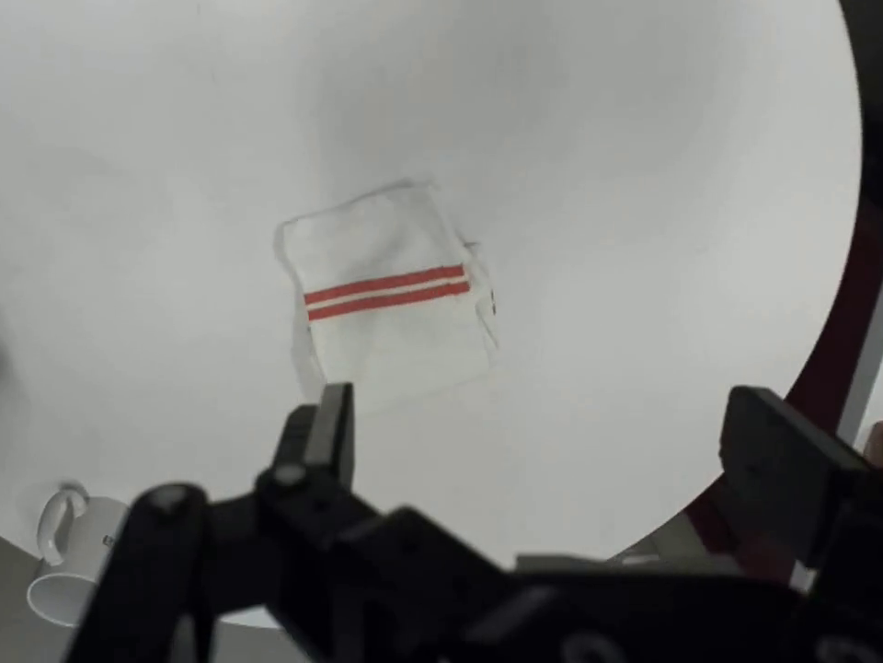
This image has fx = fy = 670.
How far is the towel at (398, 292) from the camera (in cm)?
59.2
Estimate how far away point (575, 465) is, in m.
0.681
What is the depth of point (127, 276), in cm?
56.9
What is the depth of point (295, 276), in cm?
57.6
